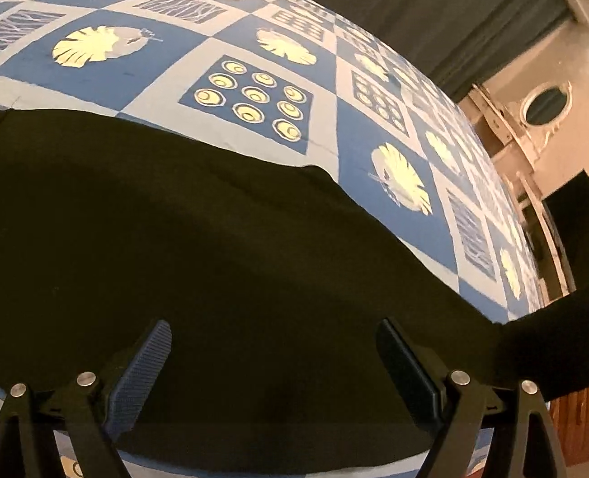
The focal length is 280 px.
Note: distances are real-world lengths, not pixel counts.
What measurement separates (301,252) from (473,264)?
0.369m

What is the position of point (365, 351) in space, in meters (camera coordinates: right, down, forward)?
(0.051, 0.079, 0.180)

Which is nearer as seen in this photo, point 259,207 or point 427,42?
point 259,207

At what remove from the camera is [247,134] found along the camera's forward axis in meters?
0.259

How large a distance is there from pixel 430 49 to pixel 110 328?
10.837 ft

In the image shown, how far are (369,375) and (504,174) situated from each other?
99.88 inches

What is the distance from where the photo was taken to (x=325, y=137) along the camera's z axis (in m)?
0.327

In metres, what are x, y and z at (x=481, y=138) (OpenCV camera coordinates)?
(1.861, -0.983, 2.145)

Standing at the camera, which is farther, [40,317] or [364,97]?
[364,97]

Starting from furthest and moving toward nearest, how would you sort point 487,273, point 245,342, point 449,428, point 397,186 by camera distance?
point 487,273 → point 397,186 → point 245,342 → point 449,428

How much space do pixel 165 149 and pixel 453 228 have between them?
1.429 ft

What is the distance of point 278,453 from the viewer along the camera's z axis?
119 millimetres

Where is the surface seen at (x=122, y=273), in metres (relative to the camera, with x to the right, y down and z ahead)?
(-0.091, 0.018, 0.126)

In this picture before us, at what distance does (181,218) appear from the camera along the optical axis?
0.156m

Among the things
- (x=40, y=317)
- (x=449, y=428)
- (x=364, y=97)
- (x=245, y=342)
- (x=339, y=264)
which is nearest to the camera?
(x=449, y=428)

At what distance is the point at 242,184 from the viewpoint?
194 mm

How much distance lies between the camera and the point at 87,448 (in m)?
0.033

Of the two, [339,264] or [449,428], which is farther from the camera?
[339,264]

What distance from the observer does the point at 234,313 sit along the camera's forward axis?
150mm

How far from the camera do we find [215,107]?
0.258 m

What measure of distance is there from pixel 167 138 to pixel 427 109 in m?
0.858

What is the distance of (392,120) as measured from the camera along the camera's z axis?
1.640 ft

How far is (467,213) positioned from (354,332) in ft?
1.510
